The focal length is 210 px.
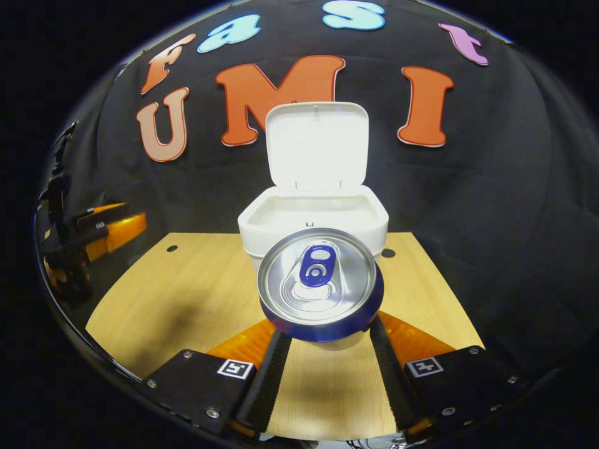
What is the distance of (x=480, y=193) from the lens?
42.3 centimetres

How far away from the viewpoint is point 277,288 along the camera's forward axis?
9.9cm

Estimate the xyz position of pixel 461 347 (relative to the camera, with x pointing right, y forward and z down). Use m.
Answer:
(0.302, 0.215, 0.273)

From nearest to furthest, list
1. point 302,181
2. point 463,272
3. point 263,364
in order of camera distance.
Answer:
point 263,364 < point 302,181 < point 463,272

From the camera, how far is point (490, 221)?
401 millimetres

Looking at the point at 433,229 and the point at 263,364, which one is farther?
the point at 433,229

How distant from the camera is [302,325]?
0.277 feet

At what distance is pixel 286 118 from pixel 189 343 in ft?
1.756

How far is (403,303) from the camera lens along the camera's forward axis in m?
0.364

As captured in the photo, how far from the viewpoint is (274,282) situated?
0.331 ft

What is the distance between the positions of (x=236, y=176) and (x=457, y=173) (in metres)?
0.692

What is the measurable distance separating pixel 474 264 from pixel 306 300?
702 millimetres

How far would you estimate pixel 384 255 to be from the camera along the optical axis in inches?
20.63

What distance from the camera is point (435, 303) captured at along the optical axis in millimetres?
338

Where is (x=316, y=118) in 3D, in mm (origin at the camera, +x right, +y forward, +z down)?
(22, 304, -212)

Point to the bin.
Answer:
(314, 218)

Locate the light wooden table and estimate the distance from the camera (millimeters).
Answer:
(188, 293), 444 millimeters

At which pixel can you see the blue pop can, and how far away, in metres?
(318, 283), 0.096 metres

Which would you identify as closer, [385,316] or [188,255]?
[385,316]

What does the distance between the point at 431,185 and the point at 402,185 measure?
10.1 centimetres
